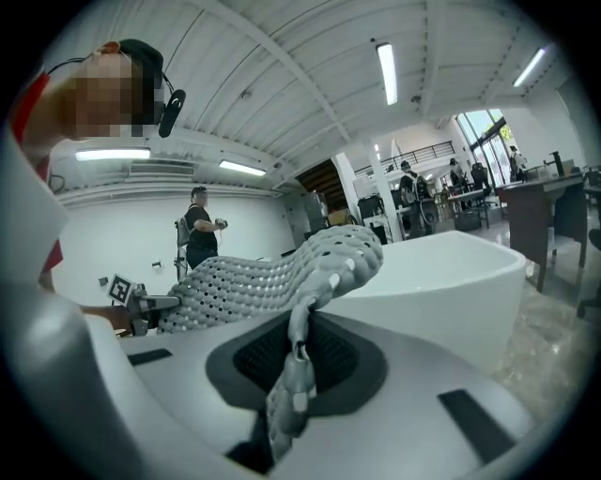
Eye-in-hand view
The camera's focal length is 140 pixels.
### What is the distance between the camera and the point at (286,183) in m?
roughly 4.61 m

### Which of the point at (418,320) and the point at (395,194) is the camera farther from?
the point at (395,194)

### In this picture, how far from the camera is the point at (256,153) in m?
roughly 2.68 m

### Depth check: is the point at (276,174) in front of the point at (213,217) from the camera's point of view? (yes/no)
no

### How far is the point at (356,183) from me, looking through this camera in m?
roughly 4.42 m

